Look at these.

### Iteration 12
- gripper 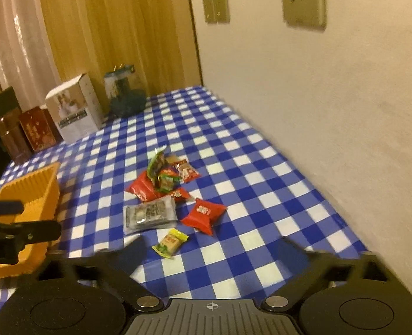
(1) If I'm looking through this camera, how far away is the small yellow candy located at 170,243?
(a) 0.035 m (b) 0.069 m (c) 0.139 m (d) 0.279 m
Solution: d
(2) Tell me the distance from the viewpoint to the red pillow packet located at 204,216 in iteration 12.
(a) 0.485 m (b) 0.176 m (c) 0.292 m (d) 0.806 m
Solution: c

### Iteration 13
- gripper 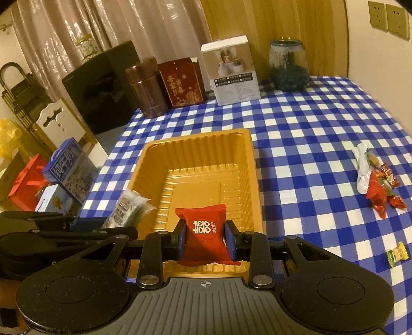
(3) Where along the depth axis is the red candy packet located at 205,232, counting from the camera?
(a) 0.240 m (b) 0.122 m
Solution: b
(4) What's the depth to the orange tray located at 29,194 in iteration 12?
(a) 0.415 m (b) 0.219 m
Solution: a
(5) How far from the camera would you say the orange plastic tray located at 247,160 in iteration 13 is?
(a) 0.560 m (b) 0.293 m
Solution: b

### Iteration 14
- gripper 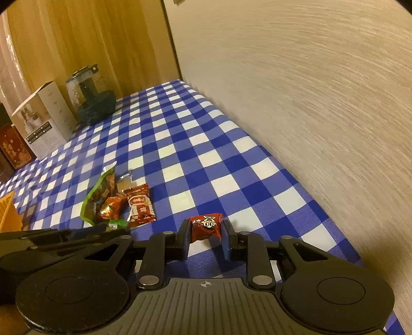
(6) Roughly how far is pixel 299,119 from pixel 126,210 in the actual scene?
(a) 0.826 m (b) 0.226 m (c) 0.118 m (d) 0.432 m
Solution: b
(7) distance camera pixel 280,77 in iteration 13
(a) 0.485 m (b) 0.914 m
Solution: a
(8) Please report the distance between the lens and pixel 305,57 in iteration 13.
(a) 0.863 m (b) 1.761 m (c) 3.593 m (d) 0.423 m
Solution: d
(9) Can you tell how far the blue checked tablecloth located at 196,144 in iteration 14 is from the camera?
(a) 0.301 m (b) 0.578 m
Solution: a
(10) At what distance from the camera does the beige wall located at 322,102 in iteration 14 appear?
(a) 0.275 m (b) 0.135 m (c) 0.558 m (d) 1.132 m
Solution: b
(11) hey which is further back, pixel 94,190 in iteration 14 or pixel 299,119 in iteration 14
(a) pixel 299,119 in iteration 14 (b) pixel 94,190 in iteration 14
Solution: b
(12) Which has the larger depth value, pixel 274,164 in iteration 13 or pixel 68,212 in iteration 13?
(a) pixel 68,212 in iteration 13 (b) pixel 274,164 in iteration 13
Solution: a
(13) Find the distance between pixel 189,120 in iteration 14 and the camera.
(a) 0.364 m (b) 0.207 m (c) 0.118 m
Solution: a
